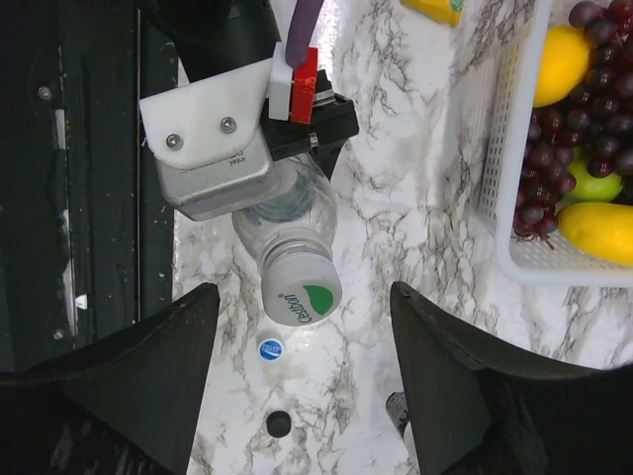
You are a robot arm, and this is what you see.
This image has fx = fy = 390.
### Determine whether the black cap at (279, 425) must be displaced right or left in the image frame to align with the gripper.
Right

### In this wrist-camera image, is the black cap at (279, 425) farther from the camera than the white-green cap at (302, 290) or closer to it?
Farther

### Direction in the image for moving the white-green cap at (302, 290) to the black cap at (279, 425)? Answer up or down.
Down

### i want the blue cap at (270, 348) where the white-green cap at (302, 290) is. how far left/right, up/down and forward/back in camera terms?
1.9 inches right, 4.0 inches up and 11.1 inches back

